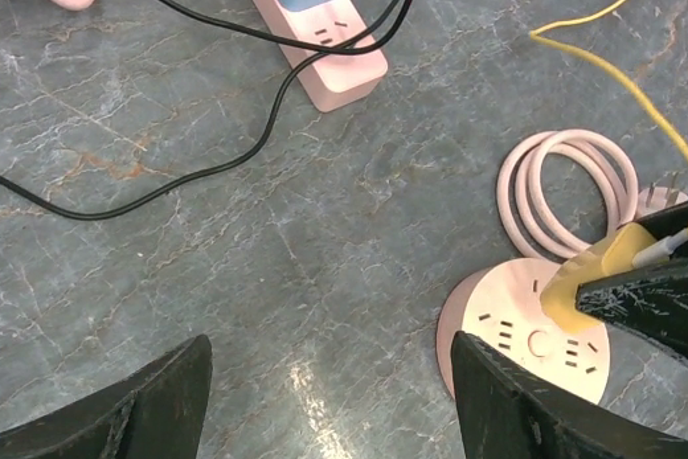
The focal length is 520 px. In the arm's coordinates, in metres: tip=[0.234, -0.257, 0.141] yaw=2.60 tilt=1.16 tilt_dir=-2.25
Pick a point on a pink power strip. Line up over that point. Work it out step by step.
Pink power strip: pixel (336, 81)
Going straight down, the gripper lands at: (257, 382)
Offset right in the picture ≈ 0.032 m
Offset up in the picture ≈ 0.163 m
Picture right, in the arm's axes = (cos(yaw), sin(yaw)) = (cos(2.60), sin(2.60)) = (-0.857, 0.516)
Picture up, in the arm's axes = (-sin(yaw), cos(yaw)) = (-0.516, -0.857)
Move = offset right * picture right + offset up * picture up = 0.032 * (-0.857, 0.516) + 0.163 * (-0.516, -0.857) = (-0.112, -0.123) m
Target = tip + move = (0.234, -0.257) + (-0.112, -0.123) = (0.122, -0.380) m
Length of the move = sqrt((-0.112)^2 + (-0.123)^2) = 0.166 m
Lined up before moving (within 0.02 m)? 0.166 >= 0.02, so no
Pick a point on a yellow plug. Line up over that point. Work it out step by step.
Yellow plug: pixel (610, 257)
Going straight down, the gripper lands at: (257, 382)
Offset right in the picture ≈ 0.133 m
Offset up in the picture ≈ 0.049 m
Picture right, in the arm's axes = (cos(yaw), sin(yaw)) = (cos(2.60), sin(2.60)) = (-0.857, 0.516)
Picture up, in the arm's axes = (-sin(yaw), cos(yaw)) = (-0.516, -0.857)
Move = offset right * picture right + offset up * picture up = 0.133 * (-0.857, 0.516) + 0.049 * (-0.516, -0.857) = (-0.139, 0.027) m
Target = tip + move = (0.234, -0.257) + (-0.139, 0.027) = (0.095, -0.230) m
Length of the move = sqrt((-0.139)^2 + 0.027^2) = 0.142 m
Lined up before moving (within 0.02 m)? 0.142 >= 0.02, so no
